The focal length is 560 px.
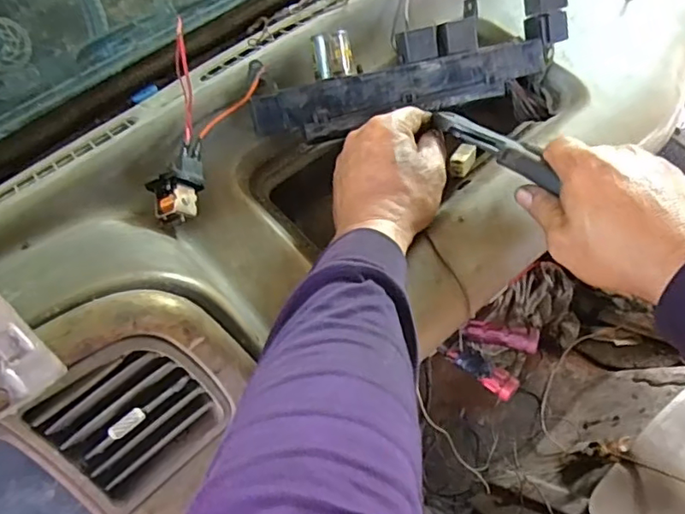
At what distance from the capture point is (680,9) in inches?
20.94

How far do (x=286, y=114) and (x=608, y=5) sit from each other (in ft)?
1.11

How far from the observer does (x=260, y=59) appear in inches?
18.67

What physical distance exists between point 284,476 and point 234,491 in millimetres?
19

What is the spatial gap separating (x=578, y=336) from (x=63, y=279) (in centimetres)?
85.1

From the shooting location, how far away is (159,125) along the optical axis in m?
0.46

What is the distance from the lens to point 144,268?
34.0 cm

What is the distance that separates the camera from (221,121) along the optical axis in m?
0.47

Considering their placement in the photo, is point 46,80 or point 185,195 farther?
point 46,80

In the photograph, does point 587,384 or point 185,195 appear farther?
point 587,384

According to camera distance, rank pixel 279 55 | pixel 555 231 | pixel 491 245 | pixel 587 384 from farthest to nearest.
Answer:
pixel 587 384 → pixel 279 55 → pixel 491 245 → pixel 555 231

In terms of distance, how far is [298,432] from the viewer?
0.768 feet

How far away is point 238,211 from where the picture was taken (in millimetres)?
454

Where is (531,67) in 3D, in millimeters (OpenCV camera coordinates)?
(168, -169, 500)

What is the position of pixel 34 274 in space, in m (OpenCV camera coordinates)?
(-0.195, 0.011, 0.358)

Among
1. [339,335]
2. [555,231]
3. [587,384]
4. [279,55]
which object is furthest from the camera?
[587,384]

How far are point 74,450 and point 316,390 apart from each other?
154 millimetres

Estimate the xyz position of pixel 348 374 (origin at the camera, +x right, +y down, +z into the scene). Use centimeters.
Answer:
(0.3, 5.6, 27.0)

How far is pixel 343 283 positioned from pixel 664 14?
43.8cm

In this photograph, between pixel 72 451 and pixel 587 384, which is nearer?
pixel 72 451

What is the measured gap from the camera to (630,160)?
1.158 feet

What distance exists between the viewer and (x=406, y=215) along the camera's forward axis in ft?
1.32

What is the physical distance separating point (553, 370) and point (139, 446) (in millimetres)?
786
